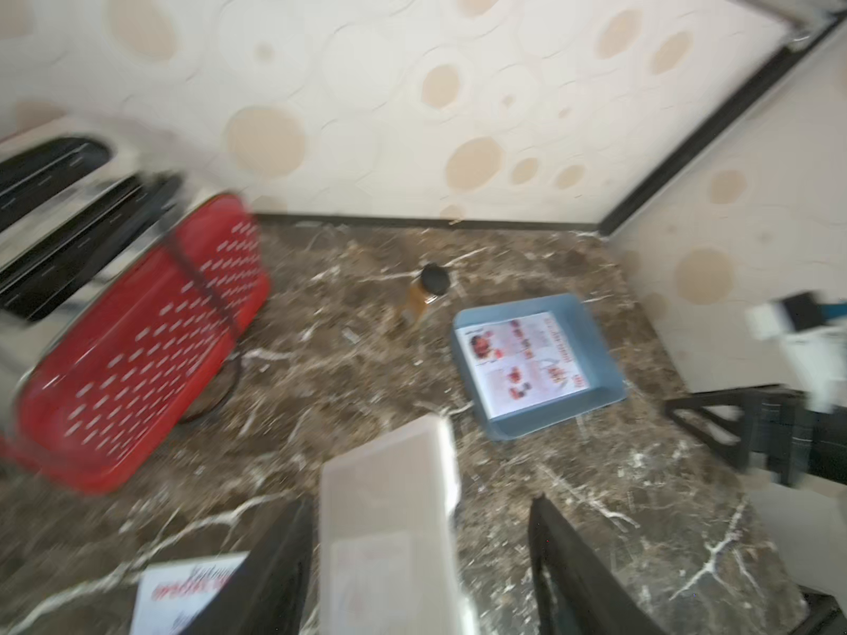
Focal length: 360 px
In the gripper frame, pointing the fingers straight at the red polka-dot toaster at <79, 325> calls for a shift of 22.2 centimeters to the left and 2.1 centimeters down.
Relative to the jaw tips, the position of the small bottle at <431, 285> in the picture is higher.
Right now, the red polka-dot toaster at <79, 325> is 26.5 centimeters from the gripper tips.
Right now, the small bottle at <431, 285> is 37.3 centimeters from the gripper tips.
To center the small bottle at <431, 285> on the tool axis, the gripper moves 1.7 centimeters to the right and 8.4 centimeters down.
